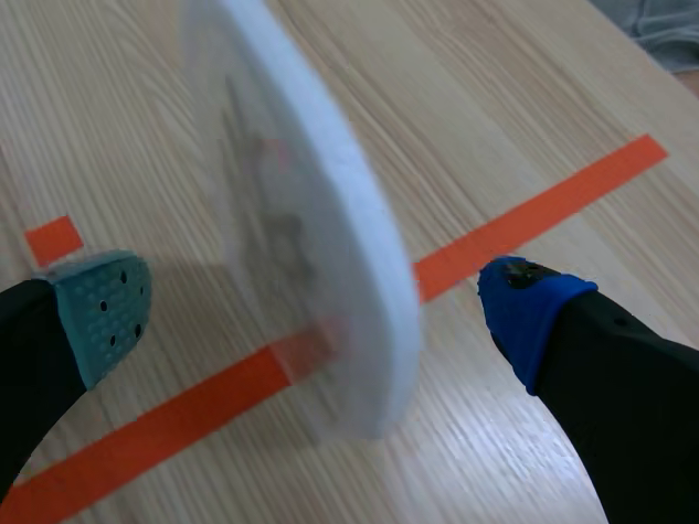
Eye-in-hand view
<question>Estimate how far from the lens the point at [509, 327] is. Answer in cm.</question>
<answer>10.3cm.</answer>
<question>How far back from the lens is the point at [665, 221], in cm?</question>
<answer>24.1cm.</answer>
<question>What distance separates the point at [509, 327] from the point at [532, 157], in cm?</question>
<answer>18.0cm.</answer>
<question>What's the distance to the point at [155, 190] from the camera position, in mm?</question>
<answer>214mm.</answer>
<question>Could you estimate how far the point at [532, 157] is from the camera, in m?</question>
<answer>0.250m.</answer>
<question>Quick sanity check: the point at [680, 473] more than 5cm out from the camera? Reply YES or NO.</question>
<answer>YES.</answer>
